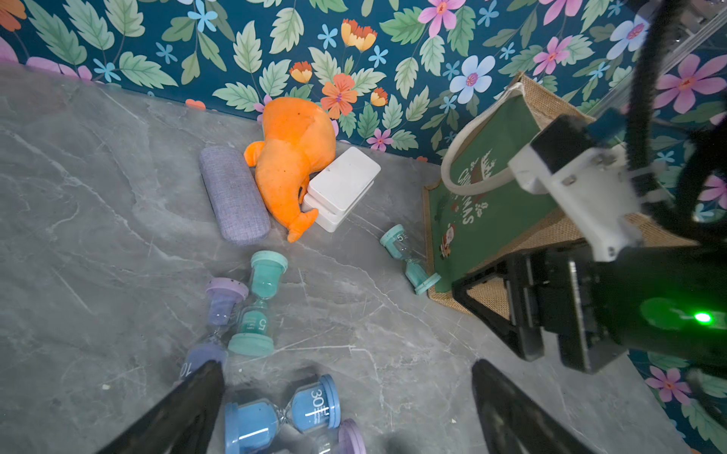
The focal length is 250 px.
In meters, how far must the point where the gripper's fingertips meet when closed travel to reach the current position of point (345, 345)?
0.232

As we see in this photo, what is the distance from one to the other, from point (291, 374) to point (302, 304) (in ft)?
0.241

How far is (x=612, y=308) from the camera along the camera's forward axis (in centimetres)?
13.9

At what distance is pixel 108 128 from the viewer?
35.5cm

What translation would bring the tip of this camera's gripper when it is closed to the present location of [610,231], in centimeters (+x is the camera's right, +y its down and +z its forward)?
(14.8, -4.9, 4.9)

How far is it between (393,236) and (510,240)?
0.160m

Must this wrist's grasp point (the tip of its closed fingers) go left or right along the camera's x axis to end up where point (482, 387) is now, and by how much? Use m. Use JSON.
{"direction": "right", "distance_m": 0.046}

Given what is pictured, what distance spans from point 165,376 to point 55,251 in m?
0.169

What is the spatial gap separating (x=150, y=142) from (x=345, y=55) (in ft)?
1.082

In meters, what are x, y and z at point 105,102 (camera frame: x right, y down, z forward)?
(-0.364, -0.175, 0.377)

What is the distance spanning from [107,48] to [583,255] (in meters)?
0.612

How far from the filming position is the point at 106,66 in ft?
1.291

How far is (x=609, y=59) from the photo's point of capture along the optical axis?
0.504 meters

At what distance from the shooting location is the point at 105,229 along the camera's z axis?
28.5 centimetres

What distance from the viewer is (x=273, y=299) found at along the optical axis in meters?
0.309

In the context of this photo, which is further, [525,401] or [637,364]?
[637,364]

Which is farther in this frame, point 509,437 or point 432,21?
point 432,21

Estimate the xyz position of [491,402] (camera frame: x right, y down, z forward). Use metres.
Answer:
(0.046, 0.054, 0.084)

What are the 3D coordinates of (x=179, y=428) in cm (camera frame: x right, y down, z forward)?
(-4.7, 5.1, 6.9)

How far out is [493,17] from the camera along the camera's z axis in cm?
42.0

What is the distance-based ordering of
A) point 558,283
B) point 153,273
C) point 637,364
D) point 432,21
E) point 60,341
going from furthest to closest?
1. point 637,364
2. point 432,21
3. point 153,273
4. point 60,341
5. point 558,283

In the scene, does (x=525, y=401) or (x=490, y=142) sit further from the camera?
(x=490, y=142)

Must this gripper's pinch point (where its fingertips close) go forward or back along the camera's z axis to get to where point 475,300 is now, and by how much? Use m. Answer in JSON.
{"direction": "forward", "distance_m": 0.105}

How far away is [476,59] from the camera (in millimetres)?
469

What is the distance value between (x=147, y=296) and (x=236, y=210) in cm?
12.2

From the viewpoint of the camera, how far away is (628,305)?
13.2 centimetres

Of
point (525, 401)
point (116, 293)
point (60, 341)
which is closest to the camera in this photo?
point (525, 401)
